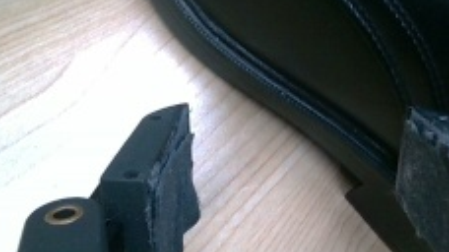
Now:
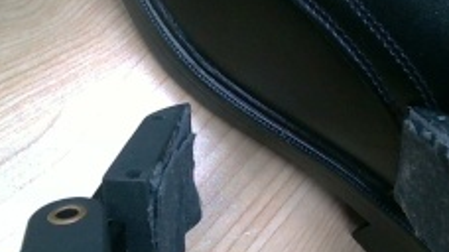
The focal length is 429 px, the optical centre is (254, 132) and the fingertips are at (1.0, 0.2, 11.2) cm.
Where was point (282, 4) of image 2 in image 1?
out of view
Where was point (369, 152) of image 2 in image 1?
[366, 110]
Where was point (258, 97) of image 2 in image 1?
[262, 57]
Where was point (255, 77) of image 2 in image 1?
[258, 37]
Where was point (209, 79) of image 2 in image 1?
[214, 39]
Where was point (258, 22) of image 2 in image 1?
out of view
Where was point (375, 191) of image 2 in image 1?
[369, 149]
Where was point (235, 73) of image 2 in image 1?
[239, 33]
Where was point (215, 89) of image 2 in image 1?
[219, 49]
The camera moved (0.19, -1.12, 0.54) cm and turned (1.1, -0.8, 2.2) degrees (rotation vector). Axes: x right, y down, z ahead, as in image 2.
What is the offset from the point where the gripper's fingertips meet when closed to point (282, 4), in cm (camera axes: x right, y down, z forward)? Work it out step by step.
Same point in image 1: out of view, so can't triangulate
Estimated depth ~ 12.0 cm
Right of the camera = (x - centre x) * depth / focal length = (282 - 254) * 12.0 / 429 = 0.8 cm
Down from the camera = (y - centre y) * depth / focal length = (4 - 132) * 12.0 / 429 = -3.6 cm
From the fingertips = (right, down, depth) - fingertips = (0.8, -3.6, 12.0) - (1.0, 0.2, 11.2) = (-0.2, -3.8, 0.8) cm
Between the fingers? no
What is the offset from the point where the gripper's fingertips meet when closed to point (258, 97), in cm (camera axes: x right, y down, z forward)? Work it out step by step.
Same point in image 1: (262, 57)
Lens distortion: small
Without the rotation = (262, 57) rotated by (-1.1, 0.8, -2.2) degrees = (265, 65)
Parallax in y = 65 - 97 = -32 px
Pixels from centre = 65 - 132 = -67 px
Depth = (focal length * move down - pixels from centre * move ahead) / parallax = (429 * (-1.12) - (-67) * 0.54) / (-32) = (-480.48 - (-36.18)) / (-32) = -444.3 / (-32) = 13.9 cm
Right of the camera = (x - centre x) * depth / focal length = (258 - 254) * 13.9 / 429 = 0.1 cm
Down from the camera = (y - centre y) * depth / focal length = (97 - 132) * 13.9 / 429 = -1.1 cm
From the fingertips = (right, down, depth) - fingertips = (0.1, -1.1, 13.9) - (1.0, 0.2, 11.2) = (-0.9, -1.3, 2.7) cm
Between the fingers? no
